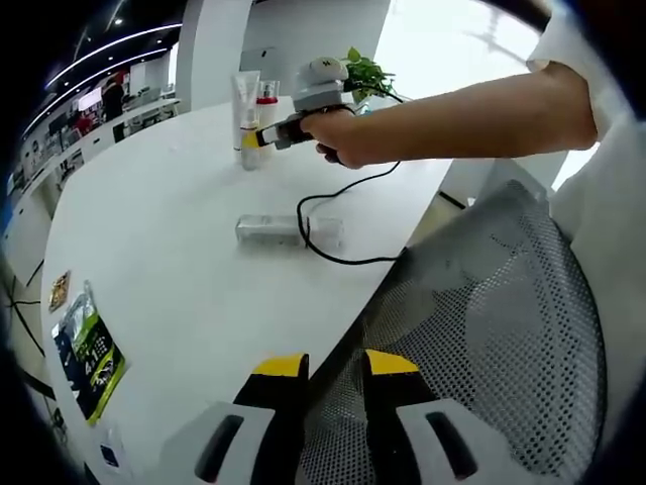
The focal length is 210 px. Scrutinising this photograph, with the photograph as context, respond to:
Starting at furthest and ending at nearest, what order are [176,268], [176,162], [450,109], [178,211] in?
[176,162], [178,211], [176,268], [450,109]

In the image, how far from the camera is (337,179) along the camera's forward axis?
0.378 meters

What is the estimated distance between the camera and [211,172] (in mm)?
331

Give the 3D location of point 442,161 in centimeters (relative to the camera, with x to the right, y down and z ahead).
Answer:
(41.9, -35.7, 67.9)

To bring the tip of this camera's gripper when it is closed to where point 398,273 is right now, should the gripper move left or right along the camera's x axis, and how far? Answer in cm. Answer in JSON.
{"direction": "right", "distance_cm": 8.2}

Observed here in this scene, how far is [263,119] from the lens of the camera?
1.027 ft

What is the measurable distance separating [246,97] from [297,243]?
27.9 centimetres

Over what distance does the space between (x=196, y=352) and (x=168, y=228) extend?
17.7 cm

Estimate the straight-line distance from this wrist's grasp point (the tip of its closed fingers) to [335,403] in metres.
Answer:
0.080

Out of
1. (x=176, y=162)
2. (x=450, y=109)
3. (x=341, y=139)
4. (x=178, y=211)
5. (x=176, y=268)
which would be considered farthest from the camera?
(x=176, y=162)

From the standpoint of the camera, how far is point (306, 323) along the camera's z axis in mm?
188

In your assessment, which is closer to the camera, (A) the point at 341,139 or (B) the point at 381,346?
(B) the point at 381,346

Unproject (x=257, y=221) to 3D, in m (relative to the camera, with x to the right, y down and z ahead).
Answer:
(-0.088, -0.039, 0.241)

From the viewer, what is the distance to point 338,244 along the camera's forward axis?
0.263 m

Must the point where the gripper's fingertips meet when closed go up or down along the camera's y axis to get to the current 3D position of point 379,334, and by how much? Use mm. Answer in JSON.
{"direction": "down", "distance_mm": 27}

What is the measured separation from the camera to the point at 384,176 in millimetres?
431

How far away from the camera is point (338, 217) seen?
300 millimetres

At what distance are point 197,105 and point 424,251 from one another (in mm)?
3095

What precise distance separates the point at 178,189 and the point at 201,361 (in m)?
0.290

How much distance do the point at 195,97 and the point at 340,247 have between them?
3.004 m

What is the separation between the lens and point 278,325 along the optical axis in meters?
0.181

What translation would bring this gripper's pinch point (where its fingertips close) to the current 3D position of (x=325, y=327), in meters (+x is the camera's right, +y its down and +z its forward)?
(-0.004, 0.017, 0.065)

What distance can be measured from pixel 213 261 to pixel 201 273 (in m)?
0.020

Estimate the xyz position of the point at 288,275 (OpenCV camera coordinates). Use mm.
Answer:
(-46, 21, 220)

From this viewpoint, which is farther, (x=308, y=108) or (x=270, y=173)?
(x=270, y=173)

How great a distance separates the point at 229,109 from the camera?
724 millimetres
